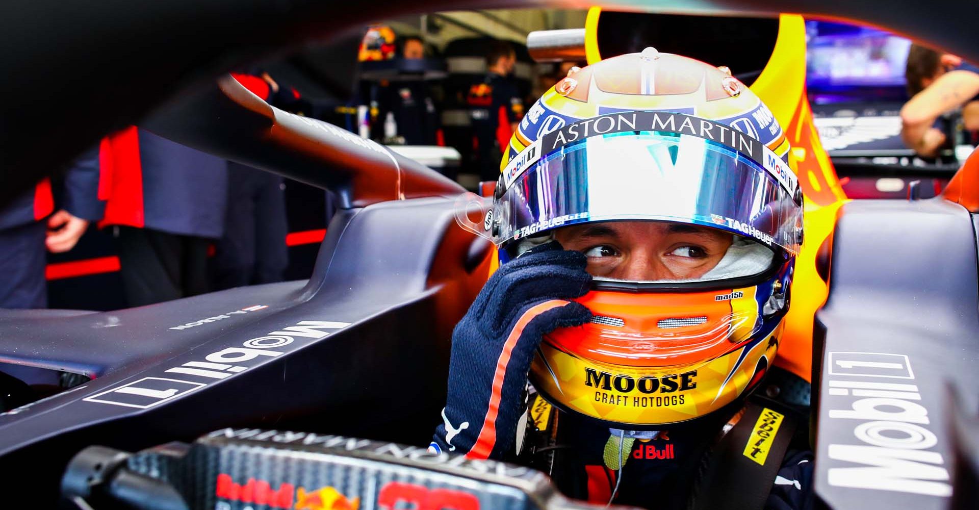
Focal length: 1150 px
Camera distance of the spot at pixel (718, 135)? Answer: 934mm
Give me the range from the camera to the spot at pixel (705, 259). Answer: 1003mm
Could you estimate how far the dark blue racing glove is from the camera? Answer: 846mm
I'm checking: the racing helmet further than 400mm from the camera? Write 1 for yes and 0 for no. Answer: 1
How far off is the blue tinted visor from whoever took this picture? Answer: 910mm
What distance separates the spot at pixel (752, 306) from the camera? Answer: 932mm
